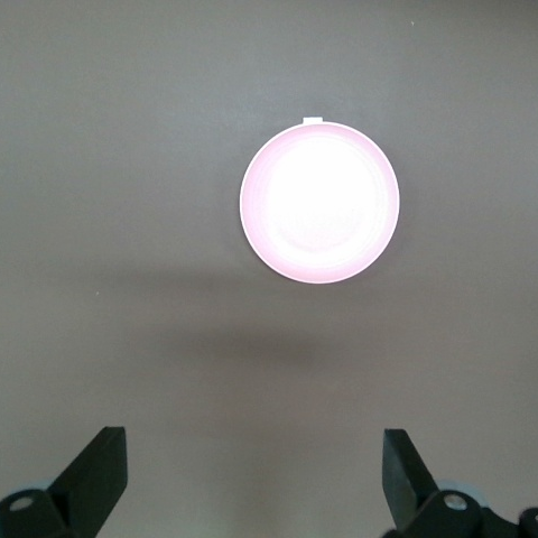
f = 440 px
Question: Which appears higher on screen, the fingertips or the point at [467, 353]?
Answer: the point at [467, 353]

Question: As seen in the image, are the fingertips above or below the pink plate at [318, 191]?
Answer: below

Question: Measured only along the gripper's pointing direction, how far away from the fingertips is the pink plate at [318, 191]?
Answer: about 399 millimeters

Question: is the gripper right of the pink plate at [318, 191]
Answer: no

